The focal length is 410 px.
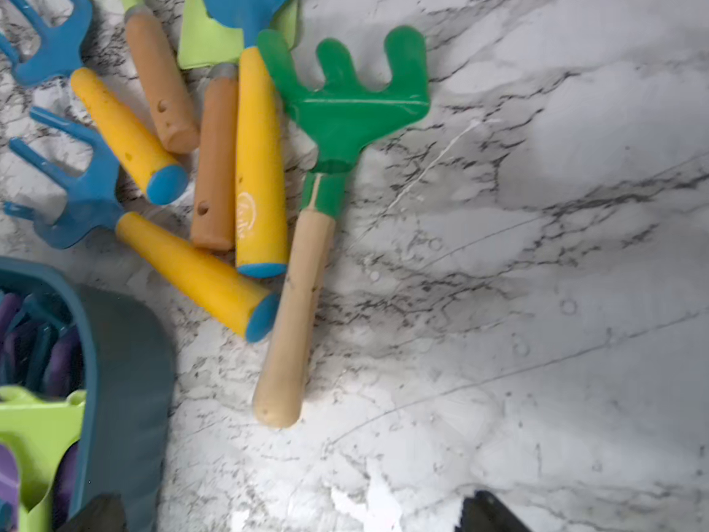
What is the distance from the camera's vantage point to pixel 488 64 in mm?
195

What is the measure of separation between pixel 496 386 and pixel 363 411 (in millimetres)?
56

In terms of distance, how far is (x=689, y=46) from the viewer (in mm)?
177

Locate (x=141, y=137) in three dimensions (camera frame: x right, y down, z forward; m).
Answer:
(-0.120, -0.067, 0.219)

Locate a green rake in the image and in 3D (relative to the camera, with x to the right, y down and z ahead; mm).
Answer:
[345, 102], at (-6, -68, 191)

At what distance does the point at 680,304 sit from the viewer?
0.543ft

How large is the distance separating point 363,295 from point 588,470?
10.5 cm

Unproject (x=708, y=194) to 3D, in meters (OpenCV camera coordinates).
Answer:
(0.123, -0.023, 0.169)

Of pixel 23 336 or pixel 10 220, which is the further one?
pixel 10 220

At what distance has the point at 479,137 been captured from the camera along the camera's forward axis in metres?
0.19

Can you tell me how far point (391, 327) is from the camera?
0.19m

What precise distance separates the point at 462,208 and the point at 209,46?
0.539 ft

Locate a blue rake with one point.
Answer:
(81, 197)

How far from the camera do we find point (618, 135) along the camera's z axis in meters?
0.18

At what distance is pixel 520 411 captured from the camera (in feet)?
0.56

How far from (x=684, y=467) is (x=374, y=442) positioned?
106mm

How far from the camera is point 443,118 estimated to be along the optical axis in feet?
0.65

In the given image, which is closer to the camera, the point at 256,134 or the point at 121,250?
the point at 256,134

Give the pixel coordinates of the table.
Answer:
(612,311)
